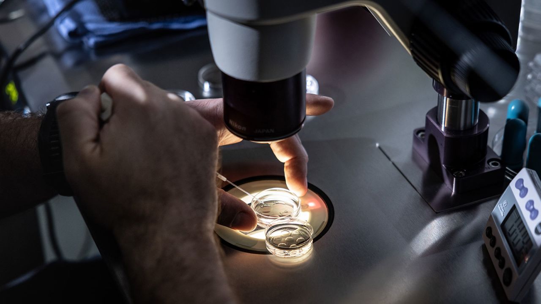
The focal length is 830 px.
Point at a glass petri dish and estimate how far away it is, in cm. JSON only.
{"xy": [289, 237], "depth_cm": 59.2}
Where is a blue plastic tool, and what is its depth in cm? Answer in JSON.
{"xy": [514, 143], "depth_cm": 63.1}
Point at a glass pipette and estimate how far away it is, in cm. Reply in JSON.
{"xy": [236, 186], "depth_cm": 64.1}
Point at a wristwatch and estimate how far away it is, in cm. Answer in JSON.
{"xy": [53, 148], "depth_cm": 62.6}
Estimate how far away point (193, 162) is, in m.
0.53
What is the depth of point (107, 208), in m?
0.54
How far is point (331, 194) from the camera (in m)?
0.64
